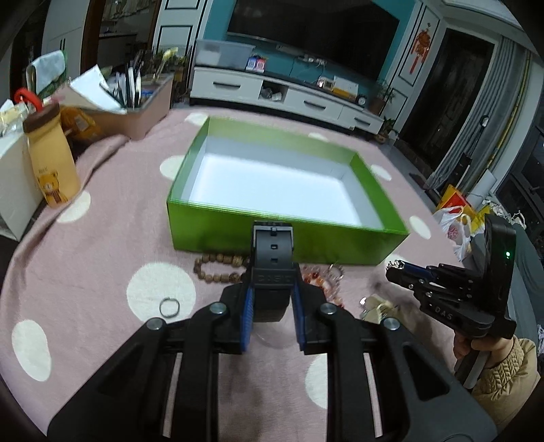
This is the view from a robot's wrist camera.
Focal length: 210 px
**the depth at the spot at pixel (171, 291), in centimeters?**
About 17.8 cm

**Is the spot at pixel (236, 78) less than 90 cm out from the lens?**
No

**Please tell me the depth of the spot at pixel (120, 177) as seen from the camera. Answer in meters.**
About 0.255 m

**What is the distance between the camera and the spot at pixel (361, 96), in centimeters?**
About 191.1 cm

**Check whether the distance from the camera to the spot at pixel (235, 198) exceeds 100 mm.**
Yes

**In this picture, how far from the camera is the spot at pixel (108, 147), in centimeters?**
About 26.6 cm

